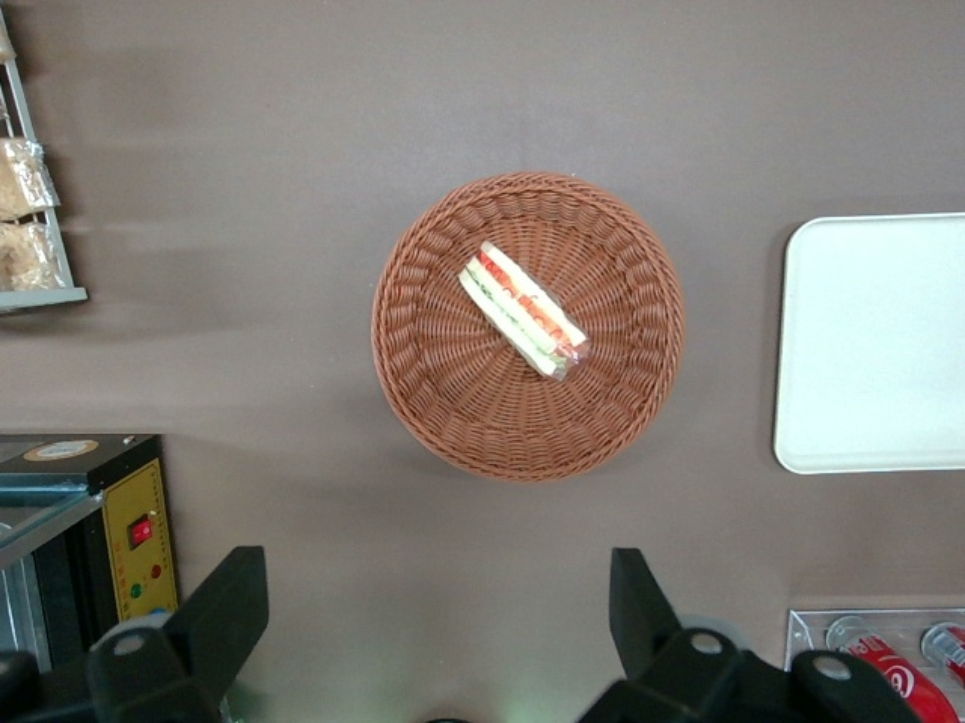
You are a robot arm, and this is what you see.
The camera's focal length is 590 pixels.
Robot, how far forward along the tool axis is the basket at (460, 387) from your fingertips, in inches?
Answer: 17.3
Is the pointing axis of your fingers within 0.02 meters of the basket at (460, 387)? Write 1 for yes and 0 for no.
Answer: 0
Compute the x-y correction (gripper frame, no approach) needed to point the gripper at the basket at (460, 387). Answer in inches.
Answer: left by 0.5 and down by 1.6
